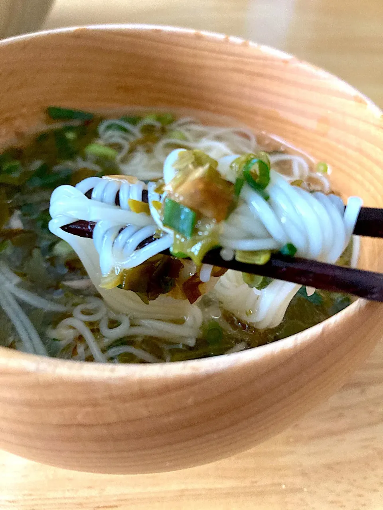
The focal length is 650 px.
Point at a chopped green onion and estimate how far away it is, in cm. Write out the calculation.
Position in the image: (68, 114)
Edges: (47, 111), (93, 116)
Size in pixels = √((93 − 47)² + (116 − 111)²) = 46 px
True size ≈ 1.9 cm
Depth = focal length × true size ÷ size in pixels = 650 × 1.9 ÷ 46 = 26.8 cm
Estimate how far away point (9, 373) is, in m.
0.148
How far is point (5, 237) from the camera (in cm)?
23.6
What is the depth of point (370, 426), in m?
0.195
